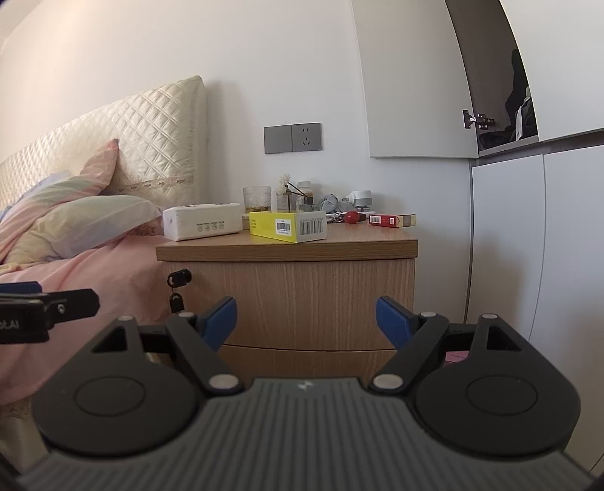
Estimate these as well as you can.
Quick check: width of the yellow box? In cm, please. The yellow box measures 3.9 cm across.
Tell me which of the yellow box and the white tissue pack is more distant from the lens. Of the yellow box and the white tissue pack, the camera is farther from the white tissue pack.
What's the depth of the wooden nightstand in this frame? In cm, please. The photo places the wooden nightstand at a depth of 39.3 cm.
What's the as-the-crow-flies distance from the yellow box located at (305, 226) to the white tissue pack located at (187, 222)? In cm, please. The white tissue pack located at (187, 222) lies at a distance from the yellow box located at (305, 226) of about 21.9 cm.
